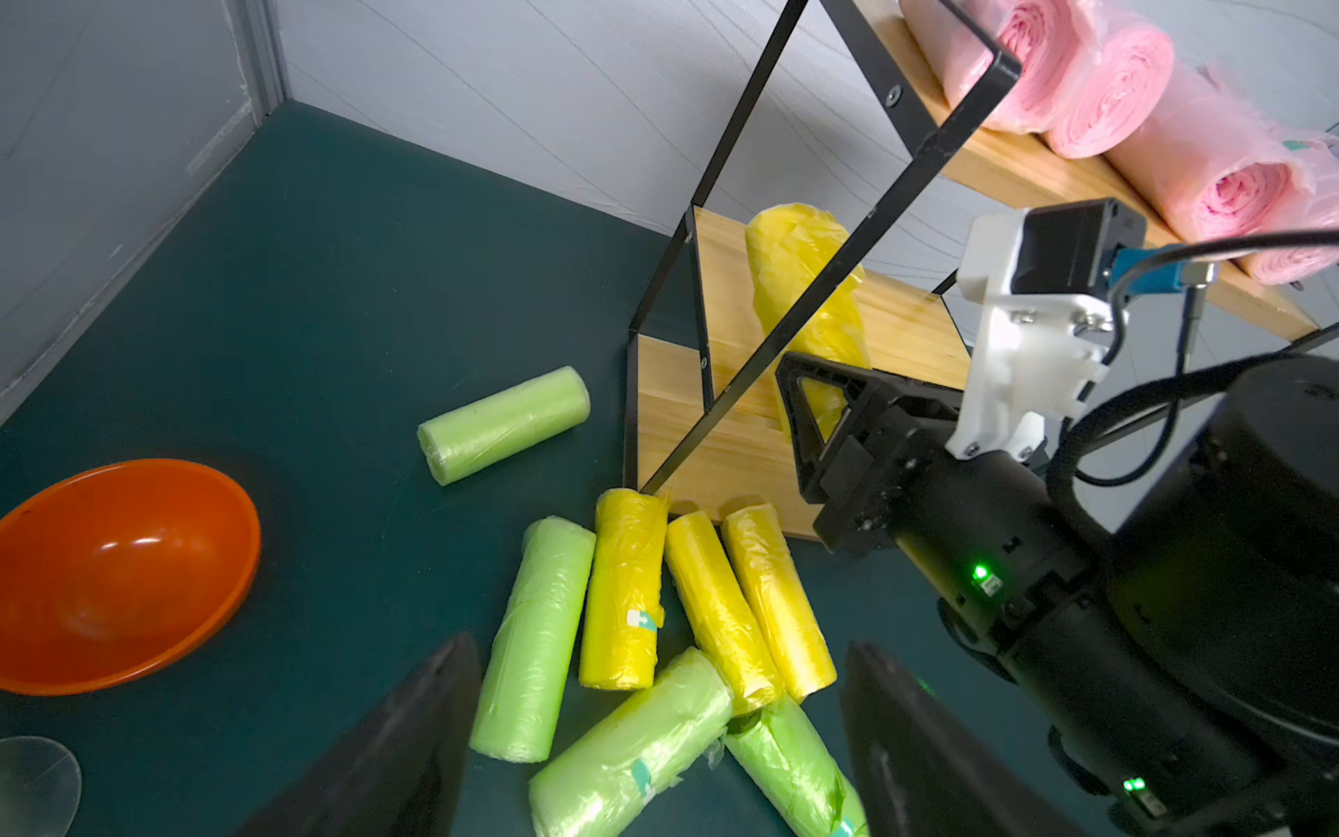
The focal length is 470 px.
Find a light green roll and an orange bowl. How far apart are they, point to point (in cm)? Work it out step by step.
Light green roll: at (485, 431), depth ≈ 37.0 cm
Orange bowl: at (132, 547), depth ≈ 27.1 cm
Gap across the image ≈ 17.7 cm
Depth gap = 37.0 − 27.1 = 9.9 cm
Distance = √(gap across the image² + depth gap²) = √(17.7² + 9.9²) = 20.3 cm
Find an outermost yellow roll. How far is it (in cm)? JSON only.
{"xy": [755, 542], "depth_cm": 40.2}
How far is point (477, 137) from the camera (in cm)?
58.9
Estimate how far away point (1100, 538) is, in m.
0.143
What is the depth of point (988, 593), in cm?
15.2
